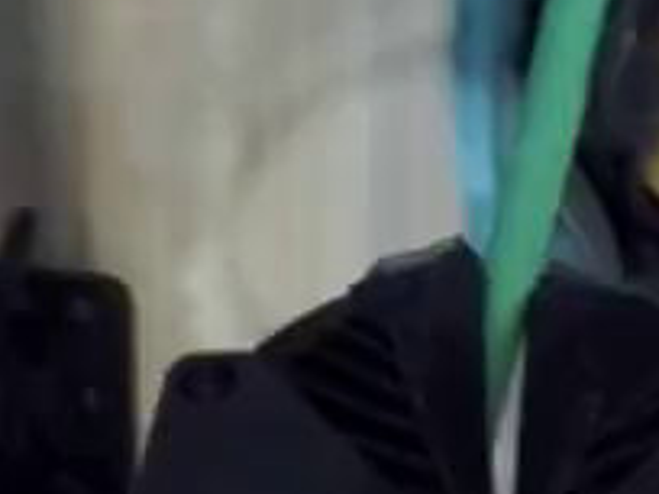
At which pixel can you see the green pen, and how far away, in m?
(560, 92), 0.180 m

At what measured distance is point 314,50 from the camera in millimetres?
385

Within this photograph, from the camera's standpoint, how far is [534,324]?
18.0cm

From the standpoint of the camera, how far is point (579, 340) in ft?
0.568

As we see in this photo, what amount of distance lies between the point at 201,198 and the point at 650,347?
0.851 feet

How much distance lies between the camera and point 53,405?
0.431 metres

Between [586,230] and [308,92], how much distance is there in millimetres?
110

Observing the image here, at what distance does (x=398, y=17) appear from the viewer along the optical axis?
0.374 meters

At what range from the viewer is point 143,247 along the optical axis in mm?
421

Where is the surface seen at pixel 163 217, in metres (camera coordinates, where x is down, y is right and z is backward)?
(-0.010, -0.056, -0.416)

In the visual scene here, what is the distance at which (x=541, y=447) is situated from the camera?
0.528ft

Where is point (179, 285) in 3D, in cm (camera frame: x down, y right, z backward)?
(1.3, -5.1, -42.2)

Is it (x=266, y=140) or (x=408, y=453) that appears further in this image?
(x=266, y=140)

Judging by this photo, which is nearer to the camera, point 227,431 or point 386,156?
point 227,431

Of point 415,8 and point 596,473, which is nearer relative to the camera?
point 596,473

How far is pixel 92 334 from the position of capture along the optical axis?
425mm

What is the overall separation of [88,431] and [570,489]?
1.014 ft

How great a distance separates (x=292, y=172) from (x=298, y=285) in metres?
0.040
